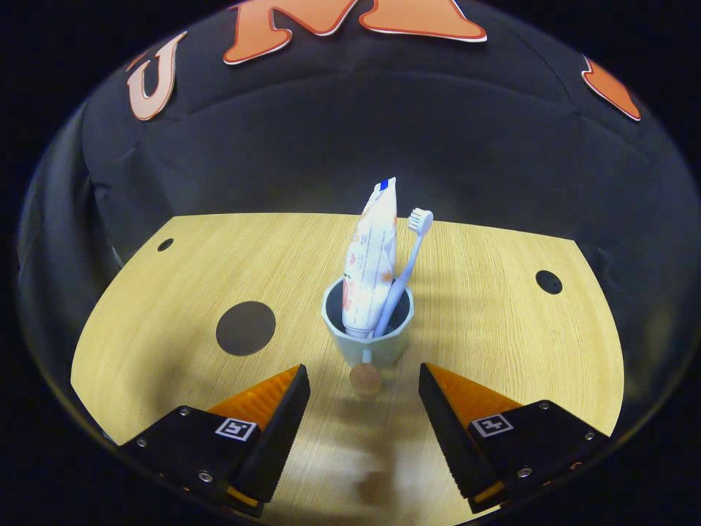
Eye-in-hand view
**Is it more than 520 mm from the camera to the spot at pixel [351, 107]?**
nope

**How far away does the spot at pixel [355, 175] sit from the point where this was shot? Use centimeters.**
34.9 cm

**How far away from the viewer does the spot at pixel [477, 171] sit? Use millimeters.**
283 mm

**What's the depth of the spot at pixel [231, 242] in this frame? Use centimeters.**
42.8 cm

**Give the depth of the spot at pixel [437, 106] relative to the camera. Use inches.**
8.5 in

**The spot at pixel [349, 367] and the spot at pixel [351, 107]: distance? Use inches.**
14.2 in

